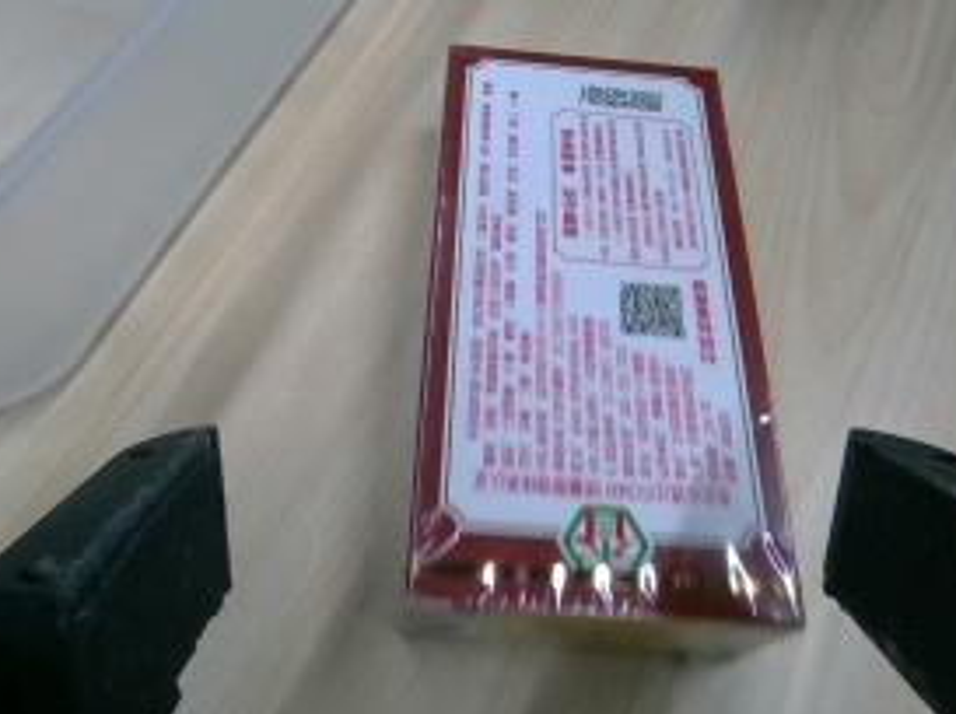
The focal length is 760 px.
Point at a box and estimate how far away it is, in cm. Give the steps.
Location: (597, 369)
Edges: (424, 334), (766, 362)
Apparent size = √((766 - 424)² + (362 - 334)²) = 343 px
Actual size ≈ 5.8 cm
Depth = focal length · actual size / apparent size = 760 · 5.8 / 343 = 12.9 cm
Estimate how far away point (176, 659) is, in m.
0.082
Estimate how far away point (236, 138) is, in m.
0.164
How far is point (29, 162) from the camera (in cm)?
10.4
